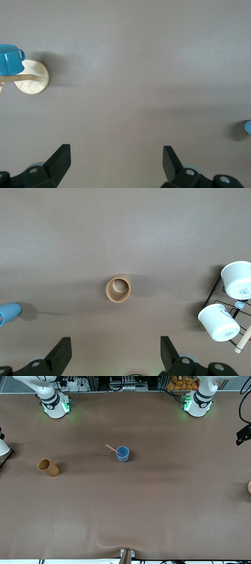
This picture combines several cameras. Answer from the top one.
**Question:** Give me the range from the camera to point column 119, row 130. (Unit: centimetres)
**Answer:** 62.8 cm

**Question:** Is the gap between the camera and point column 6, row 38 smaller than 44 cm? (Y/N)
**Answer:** N

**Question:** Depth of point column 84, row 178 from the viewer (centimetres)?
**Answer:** 65.9 cm

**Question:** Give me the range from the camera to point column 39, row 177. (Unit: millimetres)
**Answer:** 98 mm

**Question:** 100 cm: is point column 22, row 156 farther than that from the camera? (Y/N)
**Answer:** N

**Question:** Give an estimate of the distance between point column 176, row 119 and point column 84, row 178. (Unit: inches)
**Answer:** 17.9 in

